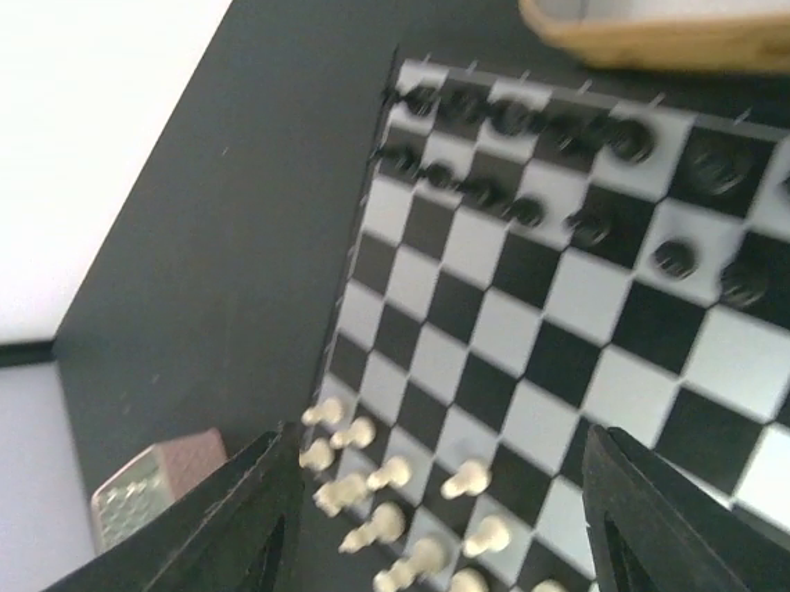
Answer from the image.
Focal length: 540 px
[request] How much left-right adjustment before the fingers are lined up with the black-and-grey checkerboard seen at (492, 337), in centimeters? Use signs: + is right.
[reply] +2.6
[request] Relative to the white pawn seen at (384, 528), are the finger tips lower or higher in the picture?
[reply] higher
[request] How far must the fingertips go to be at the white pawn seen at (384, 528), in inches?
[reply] 9.0
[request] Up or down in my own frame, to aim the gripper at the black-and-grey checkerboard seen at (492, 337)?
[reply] down
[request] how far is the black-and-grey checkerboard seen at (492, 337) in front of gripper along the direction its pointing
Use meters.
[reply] 0.151
